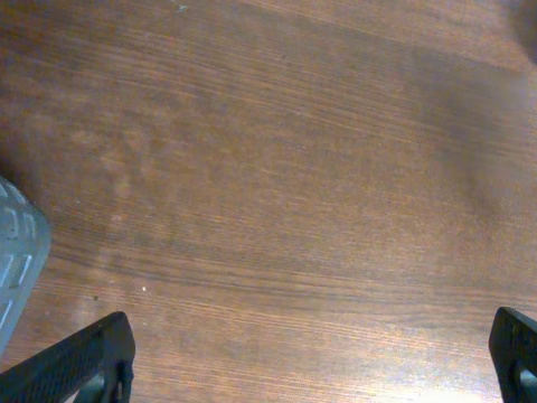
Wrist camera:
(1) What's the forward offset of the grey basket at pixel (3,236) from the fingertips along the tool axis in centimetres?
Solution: 11.1
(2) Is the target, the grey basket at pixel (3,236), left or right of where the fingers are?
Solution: left
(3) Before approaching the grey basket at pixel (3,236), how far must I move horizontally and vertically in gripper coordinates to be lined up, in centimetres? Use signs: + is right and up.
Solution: -18.3, -4.0
